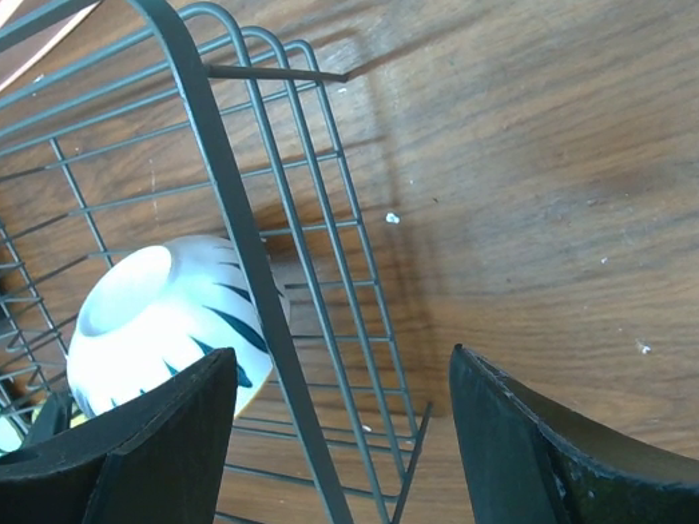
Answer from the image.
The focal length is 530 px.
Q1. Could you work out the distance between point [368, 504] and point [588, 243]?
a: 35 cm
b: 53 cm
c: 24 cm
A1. c

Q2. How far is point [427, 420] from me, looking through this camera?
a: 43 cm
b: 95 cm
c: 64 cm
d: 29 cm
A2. d

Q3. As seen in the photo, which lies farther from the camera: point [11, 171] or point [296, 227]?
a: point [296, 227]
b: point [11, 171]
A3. b

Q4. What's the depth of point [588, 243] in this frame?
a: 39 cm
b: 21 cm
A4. b

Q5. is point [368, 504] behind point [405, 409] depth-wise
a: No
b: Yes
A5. b

